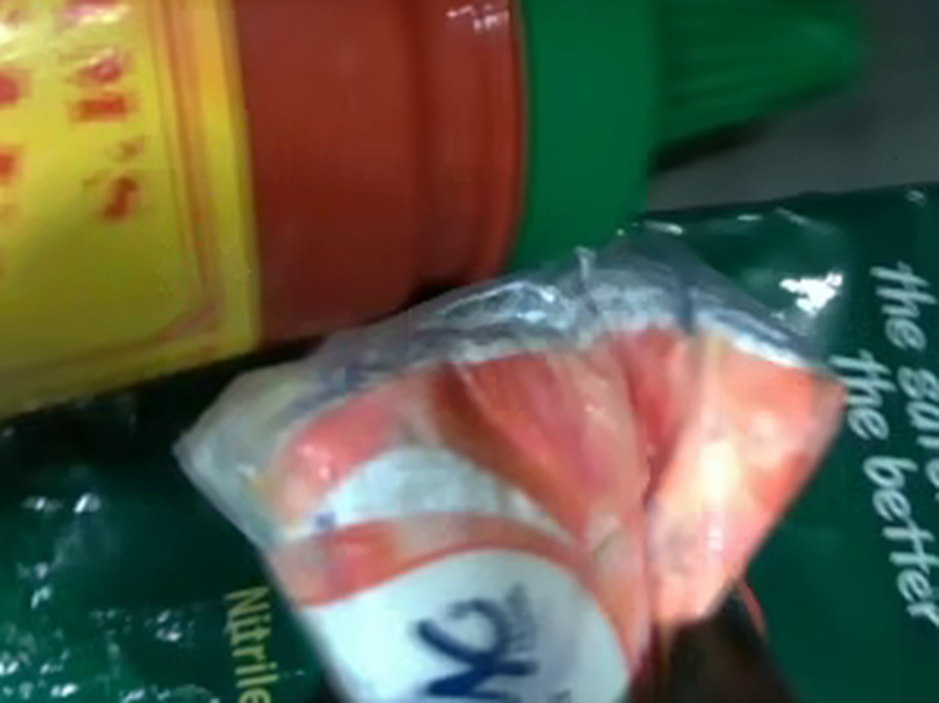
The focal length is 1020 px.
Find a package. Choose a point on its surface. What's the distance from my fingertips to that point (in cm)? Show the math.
Where the fingertips would meet: at (539, 637), depth ≈ 9.5 cm
Package: at (507, 478), depth ≈ 7.3 cm
Forward = object depth - fingertip depth = 7.3 - 9.5 = -2.2 cm
Right of the fingertips ≈ -0.2 cm
Down from the fingertips ≈ -1.9 cm
Distance = √(forward² + right² + down²) = √((-2.2)² + (-0.2)² + (-1.9)²) = 2.9 cm
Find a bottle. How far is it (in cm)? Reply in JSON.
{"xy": [67, 80], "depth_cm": 6.4}
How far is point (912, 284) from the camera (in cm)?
11.4
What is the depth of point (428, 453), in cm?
7.3
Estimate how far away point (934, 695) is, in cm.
11.3
